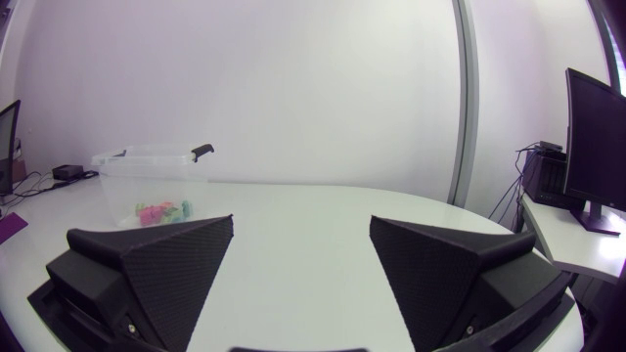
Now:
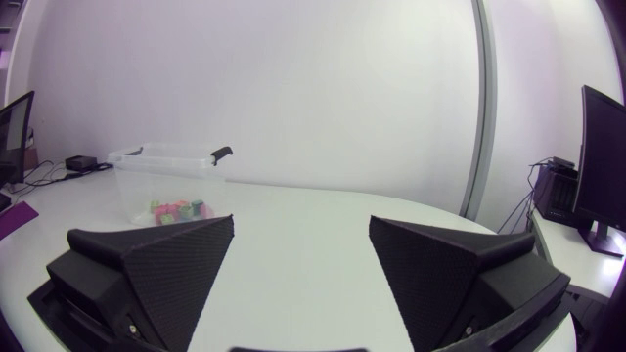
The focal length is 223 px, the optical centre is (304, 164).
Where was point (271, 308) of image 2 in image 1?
[260, 303]
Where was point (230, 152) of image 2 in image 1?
[211, 149]
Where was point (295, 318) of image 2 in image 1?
[285, 312]
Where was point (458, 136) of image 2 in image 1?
[441, 124]
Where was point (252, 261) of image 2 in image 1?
[239, 257]
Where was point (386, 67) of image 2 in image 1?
[366, 59]
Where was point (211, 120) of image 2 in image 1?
[193, 120]
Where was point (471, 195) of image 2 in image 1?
[459, 180]
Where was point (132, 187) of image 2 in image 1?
[117, 190]
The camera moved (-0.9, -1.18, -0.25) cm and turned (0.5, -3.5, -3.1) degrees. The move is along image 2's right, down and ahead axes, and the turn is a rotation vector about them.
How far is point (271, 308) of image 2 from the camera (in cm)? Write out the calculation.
Match in image 1: (260, 303)
Lens distortion: too large to triangulate
Estimated depth: about 27.2 cm
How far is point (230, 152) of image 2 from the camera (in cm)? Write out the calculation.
Match in image 1: (211, 149)
Lens distortion: small
With the camera's turn undone = (211, 149) rotated by (-0.5, 3.5, 3.1) degrees = (228, 147)
Disparity in y = 147 - 152 = -5 px, too small to triangulate
Estimated depth: about 49.6 cm
